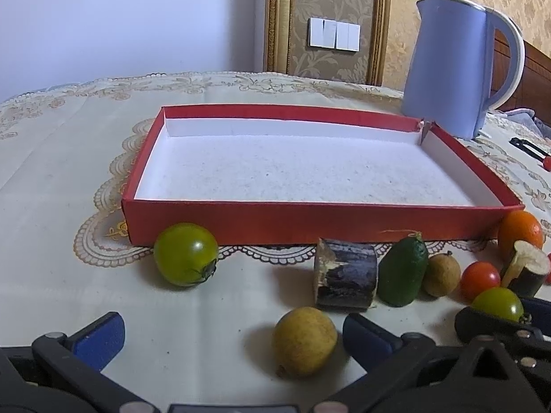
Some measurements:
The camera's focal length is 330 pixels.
The direct distance between the tan round fruit seen at (304, 335) and the red box seen at (254, 173) works out to 173 millimeters.
A gripper closing on the tan round fruit seen at (304, 335) needs an opening of about 28 millimeters.
Comparing the red box with the smaller green tomato seen at (499, 302), the nearer to the camera is the smaller green tomato.
